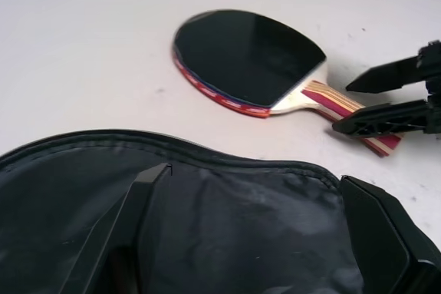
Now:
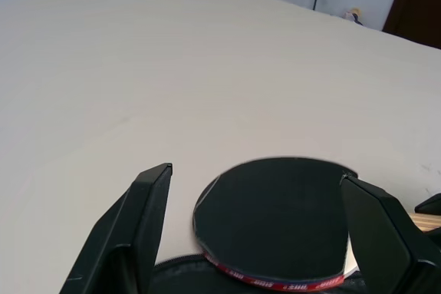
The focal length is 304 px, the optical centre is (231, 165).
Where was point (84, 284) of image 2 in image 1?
on the gripper
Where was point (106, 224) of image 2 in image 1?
on the gripper
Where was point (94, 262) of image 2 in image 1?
on the gripper
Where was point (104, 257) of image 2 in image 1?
on the gripper
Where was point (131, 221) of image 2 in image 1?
on the gripper
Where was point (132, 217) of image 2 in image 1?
on the gripper
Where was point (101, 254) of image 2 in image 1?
on the gripper
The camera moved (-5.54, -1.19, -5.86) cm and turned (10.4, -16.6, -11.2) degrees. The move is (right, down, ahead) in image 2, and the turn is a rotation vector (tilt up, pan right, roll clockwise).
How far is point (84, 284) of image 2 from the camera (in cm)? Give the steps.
In image 1: it moves with the camera, so can't triangulate
Depth ≈ 6.8 cm
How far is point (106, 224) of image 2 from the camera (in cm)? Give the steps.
In image 1: it moves with the camera, so can't triangulate
Depth ≈ 8.6 cm
